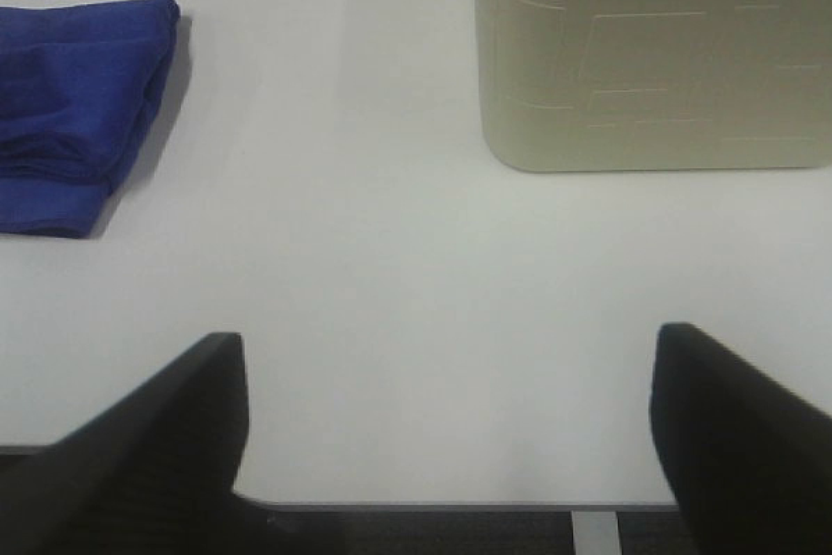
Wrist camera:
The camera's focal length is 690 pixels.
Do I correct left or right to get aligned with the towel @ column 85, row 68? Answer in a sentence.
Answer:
Horizontally, the towel @ column 85, row 68 is offset from the gripper to the left.
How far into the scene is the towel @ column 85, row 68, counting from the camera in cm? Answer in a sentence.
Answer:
The photo places the towel @ column 85, row 68 at a depth of 39.4 centimetres.
